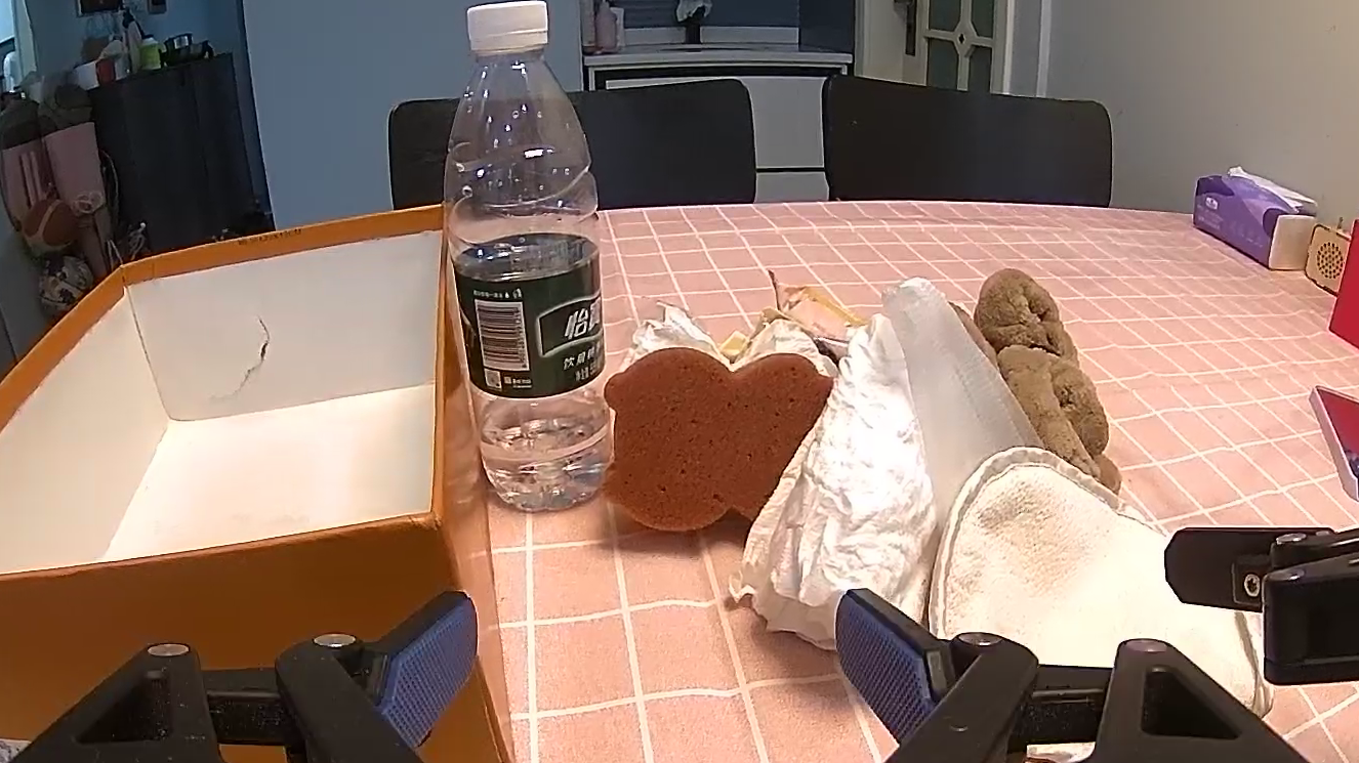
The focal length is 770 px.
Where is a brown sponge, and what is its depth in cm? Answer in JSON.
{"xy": [705, 437], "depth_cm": 32.0}
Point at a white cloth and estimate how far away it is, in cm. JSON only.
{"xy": [1047, 562], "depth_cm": 28.0}
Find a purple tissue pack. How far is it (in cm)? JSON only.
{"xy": [1235, 207], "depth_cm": 72.5}
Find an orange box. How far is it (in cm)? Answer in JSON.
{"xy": [233, 461], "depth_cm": 39.3}
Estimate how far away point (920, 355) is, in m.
0.276
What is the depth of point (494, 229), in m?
0.293
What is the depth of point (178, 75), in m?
2.679
